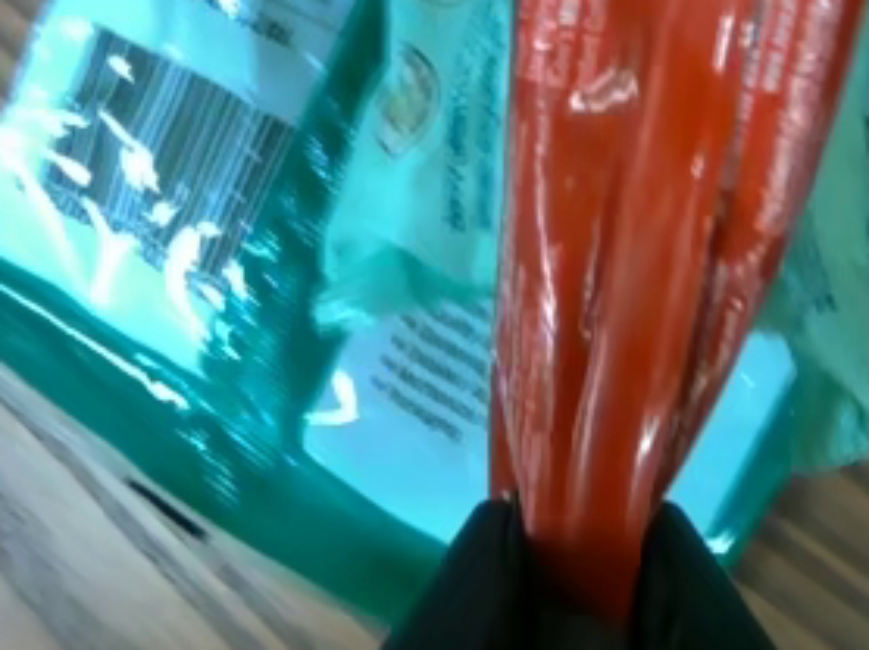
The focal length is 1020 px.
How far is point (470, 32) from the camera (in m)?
0.116
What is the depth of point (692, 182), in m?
0.083
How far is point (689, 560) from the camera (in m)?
0.078
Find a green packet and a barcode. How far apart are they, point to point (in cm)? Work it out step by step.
Green packet: at (123, 285), depth ≈ 16.0 cm
Barcode: at (170, 151), depth ≈ 15.6 cm
Difference in the image plane ≈ 2.3 cm
Depth difference = 16.0 − 15.6 = 0.4 cm
Straight-line distance = √(difference in the image plane² + depth difference²) = √(2.3² + 0.4²) = 2.3 cm
